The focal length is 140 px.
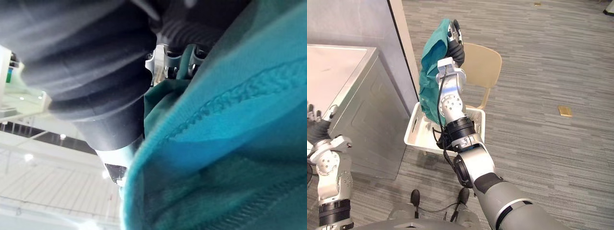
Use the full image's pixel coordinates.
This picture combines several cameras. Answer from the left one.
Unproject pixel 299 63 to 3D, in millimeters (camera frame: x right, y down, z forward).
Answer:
(46, -18, 44)

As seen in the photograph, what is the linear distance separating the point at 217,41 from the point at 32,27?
70 millimetres

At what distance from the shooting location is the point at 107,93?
2.01 inches

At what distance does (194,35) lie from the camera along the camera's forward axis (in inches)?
2.70

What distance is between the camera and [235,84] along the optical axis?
0.05 meters

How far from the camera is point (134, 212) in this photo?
7.4 centimetres

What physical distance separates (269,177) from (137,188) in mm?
90

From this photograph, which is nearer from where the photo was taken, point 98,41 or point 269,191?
point 98,41

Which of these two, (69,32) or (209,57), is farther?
(209,57)

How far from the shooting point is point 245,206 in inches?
3.46

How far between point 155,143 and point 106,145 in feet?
0.07

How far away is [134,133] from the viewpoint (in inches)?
2.66

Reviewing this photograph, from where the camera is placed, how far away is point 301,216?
0.232 ft

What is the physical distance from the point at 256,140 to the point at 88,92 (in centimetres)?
7.9

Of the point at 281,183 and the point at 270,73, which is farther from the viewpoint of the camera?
the point at 281,183

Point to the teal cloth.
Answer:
[229, 144]

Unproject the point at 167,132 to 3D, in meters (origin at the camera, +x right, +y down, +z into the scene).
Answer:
(0.008, 0.006, 0.064)

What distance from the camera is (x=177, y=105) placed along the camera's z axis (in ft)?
0.20
